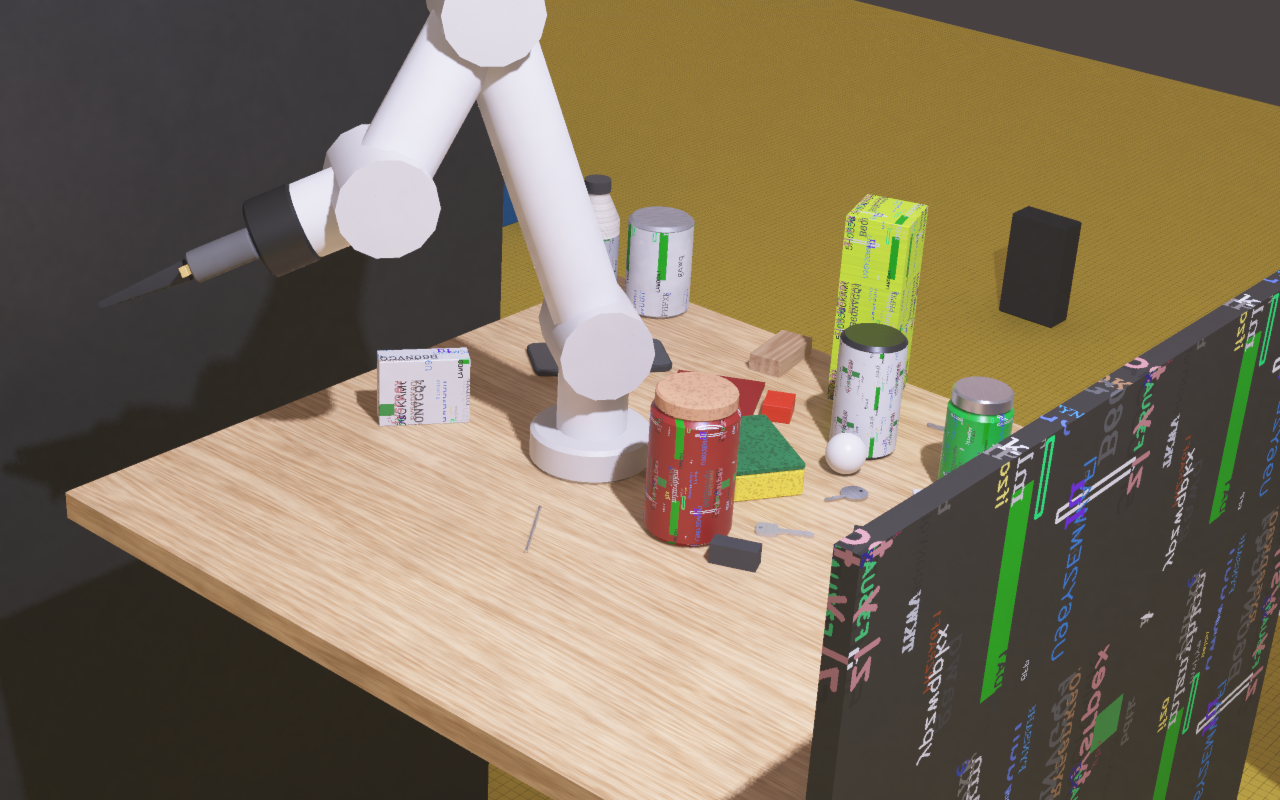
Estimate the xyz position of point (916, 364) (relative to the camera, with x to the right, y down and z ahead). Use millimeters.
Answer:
(599, -77, 4344)

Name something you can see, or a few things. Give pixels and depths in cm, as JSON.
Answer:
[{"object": "sponge", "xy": [766, 462], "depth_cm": 188.0}]

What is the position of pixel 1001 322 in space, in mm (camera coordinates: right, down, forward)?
(826, -177, 4579)

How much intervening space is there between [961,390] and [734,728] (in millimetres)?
470

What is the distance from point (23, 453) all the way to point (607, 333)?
631 millimetres

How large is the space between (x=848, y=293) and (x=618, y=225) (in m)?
0.316

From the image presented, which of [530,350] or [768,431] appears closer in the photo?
[768,431]

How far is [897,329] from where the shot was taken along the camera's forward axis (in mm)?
1957

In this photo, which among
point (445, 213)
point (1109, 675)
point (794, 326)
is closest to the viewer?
point (1109, 675)

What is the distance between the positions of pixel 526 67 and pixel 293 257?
25.8cm

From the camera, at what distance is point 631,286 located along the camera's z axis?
2248mm

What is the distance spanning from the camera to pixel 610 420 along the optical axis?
1893mm

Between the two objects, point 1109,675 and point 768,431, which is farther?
point 768,431

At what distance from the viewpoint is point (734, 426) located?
175.9 cm

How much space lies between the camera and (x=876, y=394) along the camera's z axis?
1934 millimetres

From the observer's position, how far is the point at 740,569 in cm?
176.6

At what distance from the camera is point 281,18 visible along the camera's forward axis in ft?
6.886

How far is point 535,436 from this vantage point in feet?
6.256
